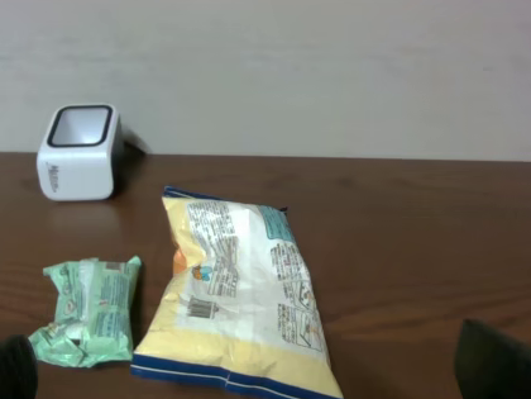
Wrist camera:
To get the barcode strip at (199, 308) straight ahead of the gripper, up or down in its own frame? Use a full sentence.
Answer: In the gripper's own frame, the vertical direction toward the barcode strip at (199, 308) is down.
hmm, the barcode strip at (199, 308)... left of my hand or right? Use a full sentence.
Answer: In the photo, the barcode strip at (199, 308) is found to the left of the gripper.
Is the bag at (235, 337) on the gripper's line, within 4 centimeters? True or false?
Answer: false
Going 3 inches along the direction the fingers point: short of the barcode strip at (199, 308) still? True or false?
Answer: true
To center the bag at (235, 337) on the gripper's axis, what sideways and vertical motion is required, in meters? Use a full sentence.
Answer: The alignment correction needed for the bag at (235, 337) in the gripper's frame is 0.001 meters to the left and 0.097 meters down.
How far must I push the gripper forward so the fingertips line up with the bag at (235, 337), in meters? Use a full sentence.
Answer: Ignoring sideways offset, the bag at (235, 337) is ahead of the fingertips along the gripper's pointing direction by 0.122 meters.
